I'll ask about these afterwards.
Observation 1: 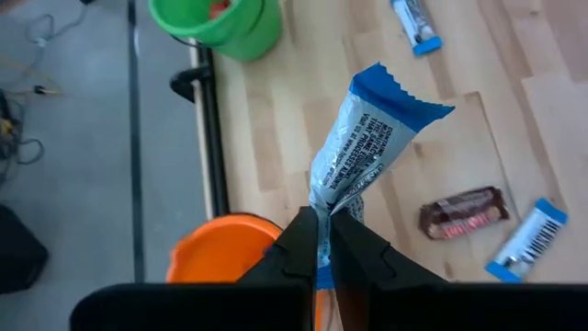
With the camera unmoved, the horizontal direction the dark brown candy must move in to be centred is left.
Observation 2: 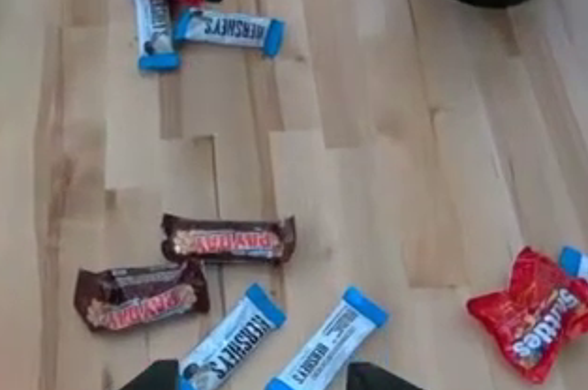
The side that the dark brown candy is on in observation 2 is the left.
